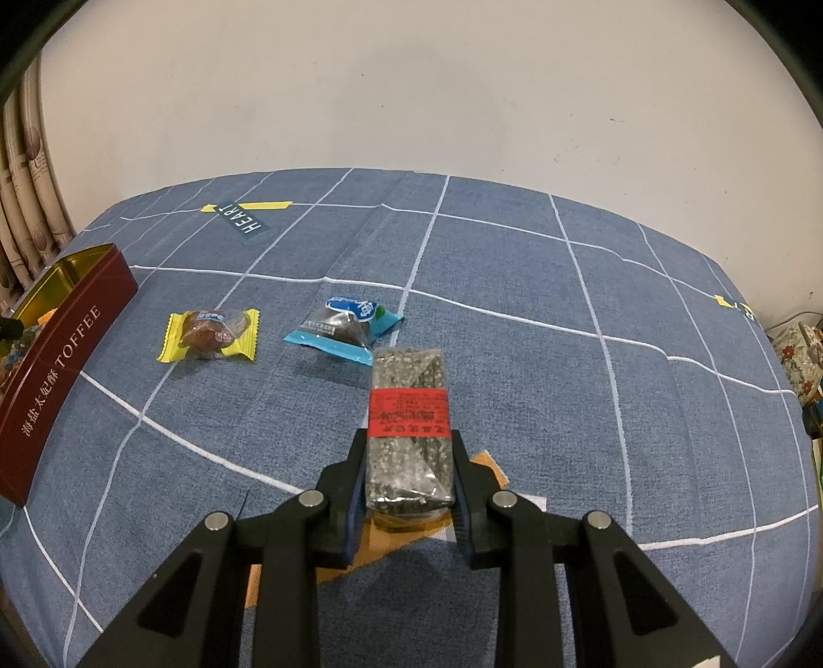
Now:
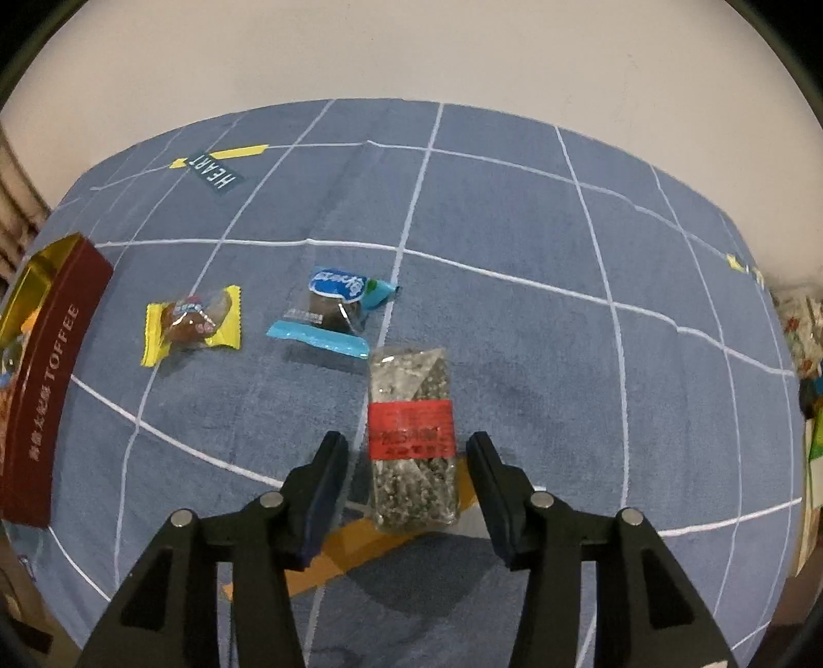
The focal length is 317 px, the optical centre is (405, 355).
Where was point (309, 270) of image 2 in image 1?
[324, 300]
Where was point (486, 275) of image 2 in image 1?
[483, 312]
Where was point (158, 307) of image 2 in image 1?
[181, 316]
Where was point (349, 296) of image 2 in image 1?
[359, 315]
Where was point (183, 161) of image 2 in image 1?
[213, 207]
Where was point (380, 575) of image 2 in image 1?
[371, 583]
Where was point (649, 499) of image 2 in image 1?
[655, 508]
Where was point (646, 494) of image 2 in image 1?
[652, 504]
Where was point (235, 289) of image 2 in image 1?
[255, 312]
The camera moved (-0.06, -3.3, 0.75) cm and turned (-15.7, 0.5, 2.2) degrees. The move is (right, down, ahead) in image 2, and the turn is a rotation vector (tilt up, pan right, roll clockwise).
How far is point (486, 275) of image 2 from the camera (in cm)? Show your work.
Match in image 1: (483, 312)
Lens distortion: small
With the camera's turn undone = (483, 312) rotated by (15.7, -0.5, -2.2) degrees = (483, 215)
Disparity in y = 215 − 275 = -60 px
Pixels from centre = 215 − 355 = -140 px
Depth = (focal length × move down − pixels from centre × move ahead) ÷ disparity = (317 × (-3.3) − (-140) × 0.75) ÷ (-60) = (-1046.1 − (-105)) ÷ (-60) = -941.1 ÷ (-60) = 15.7 cm
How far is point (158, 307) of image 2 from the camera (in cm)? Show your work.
Match in image 1: (181, 316)
Lens distortion: too large to triangulate
Depth by eye ≈ 13.7 cm
